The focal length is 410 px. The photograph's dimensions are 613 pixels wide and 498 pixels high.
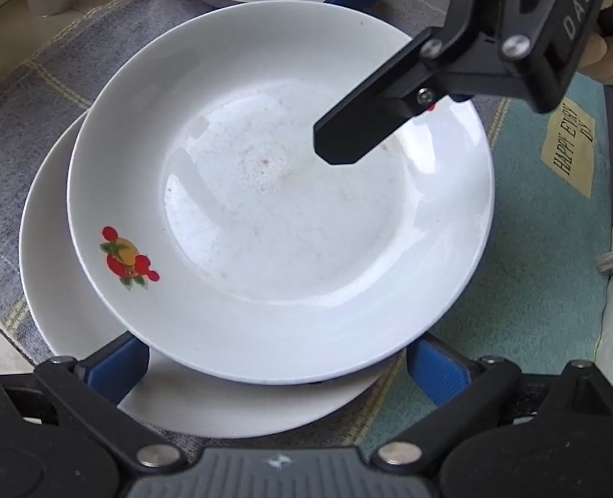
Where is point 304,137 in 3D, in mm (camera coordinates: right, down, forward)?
(-1, -50, 180)

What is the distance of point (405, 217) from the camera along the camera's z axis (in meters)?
0.165

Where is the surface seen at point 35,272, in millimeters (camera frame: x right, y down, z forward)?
(-106, 10, 136)

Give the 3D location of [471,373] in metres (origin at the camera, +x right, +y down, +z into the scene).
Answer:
(0.043, 0.032, 0.098)

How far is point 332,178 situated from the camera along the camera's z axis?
175 millimetres

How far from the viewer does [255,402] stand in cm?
13.3

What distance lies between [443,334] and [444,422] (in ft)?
0.420

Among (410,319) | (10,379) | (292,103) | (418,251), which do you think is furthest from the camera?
(292,103)

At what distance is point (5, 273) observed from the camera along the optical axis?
0.162 meters

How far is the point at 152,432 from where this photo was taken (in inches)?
2.56

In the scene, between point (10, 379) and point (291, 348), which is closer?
point (10, 379)

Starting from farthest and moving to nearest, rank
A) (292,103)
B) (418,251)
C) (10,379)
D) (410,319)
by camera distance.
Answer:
(292,103) → (418,251) → (410,319) → (10,379)

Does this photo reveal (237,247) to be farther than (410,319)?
Yes

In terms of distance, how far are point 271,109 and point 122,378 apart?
132mm

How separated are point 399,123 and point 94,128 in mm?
122

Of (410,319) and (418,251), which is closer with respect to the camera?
(410,319)

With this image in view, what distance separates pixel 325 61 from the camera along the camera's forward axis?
18.6 cm

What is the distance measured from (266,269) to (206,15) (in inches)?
4.78

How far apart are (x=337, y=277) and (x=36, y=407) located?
0.377 ft

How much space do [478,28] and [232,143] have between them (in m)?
0.117

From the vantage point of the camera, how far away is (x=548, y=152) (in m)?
0.274

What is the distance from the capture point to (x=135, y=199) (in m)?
0.158

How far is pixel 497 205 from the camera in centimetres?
23.7
